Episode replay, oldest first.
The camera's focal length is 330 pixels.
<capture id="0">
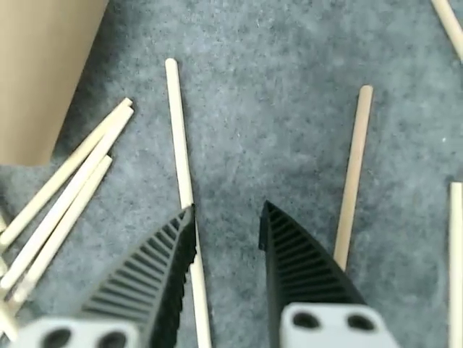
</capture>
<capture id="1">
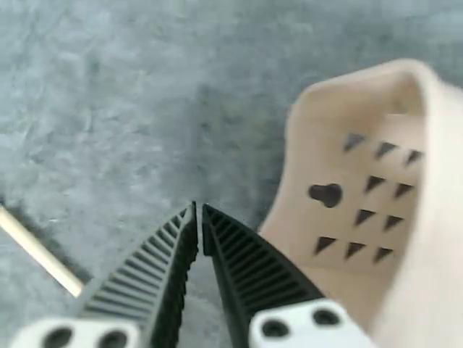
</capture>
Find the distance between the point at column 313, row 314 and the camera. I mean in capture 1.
7.7 cm
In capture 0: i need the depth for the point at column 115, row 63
15.5 cm
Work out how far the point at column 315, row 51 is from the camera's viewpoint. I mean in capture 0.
15.4 cm
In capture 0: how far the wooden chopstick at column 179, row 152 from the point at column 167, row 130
1.3 cm
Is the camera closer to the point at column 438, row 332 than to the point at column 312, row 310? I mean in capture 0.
no
